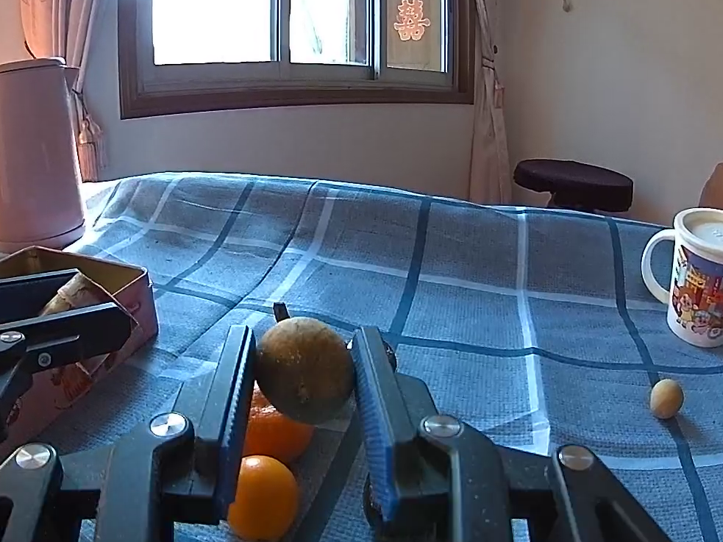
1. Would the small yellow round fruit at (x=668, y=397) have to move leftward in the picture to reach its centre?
Yes.
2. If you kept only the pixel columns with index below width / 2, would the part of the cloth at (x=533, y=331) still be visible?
No.
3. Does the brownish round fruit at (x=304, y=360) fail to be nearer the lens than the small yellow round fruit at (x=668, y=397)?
No.
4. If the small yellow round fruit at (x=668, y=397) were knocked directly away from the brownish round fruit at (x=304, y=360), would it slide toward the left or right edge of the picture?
Right.
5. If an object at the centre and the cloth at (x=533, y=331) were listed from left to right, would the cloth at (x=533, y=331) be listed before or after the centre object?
After.
